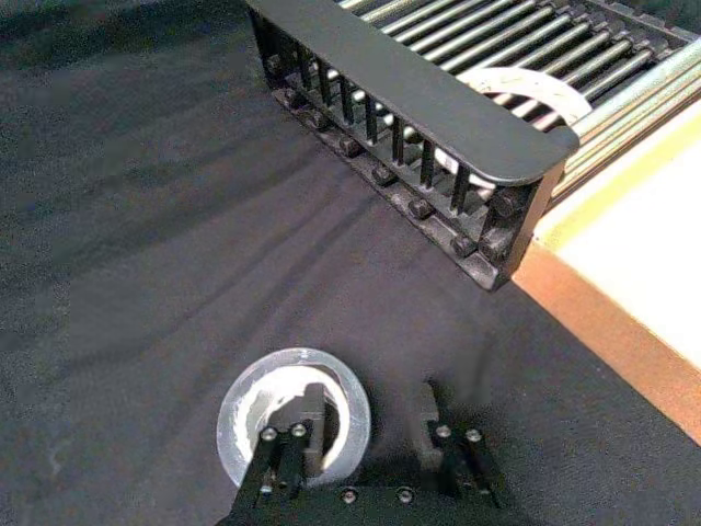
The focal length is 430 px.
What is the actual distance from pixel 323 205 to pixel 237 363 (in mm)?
101

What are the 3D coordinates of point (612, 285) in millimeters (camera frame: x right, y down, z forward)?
(124, 8, 204)

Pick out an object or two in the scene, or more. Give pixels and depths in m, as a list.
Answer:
- silver tape (245, 411): 0.172 m

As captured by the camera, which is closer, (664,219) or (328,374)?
(328,374)

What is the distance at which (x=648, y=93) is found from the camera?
6.72 inches

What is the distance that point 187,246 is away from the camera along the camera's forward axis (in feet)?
0.80

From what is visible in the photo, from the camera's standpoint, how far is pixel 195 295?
22.6cm

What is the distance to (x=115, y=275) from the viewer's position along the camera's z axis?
238 millimetres

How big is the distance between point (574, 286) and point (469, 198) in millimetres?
73

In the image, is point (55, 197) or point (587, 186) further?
point (55, 197)

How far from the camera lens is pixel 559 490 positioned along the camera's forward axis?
16.3 centimetres

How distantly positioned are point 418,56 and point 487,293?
0.11 m

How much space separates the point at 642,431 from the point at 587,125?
12.2cm

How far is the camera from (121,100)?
0.33 metres

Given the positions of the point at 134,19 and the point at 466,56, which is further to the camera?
the point at 134,19

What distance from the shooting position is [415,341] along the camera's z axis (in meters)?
0.20

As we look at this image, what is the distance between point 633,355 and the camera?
16.9cm

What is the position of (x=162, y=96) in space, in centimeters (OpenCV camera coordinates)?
(-14.4, -13.1, 32.4)
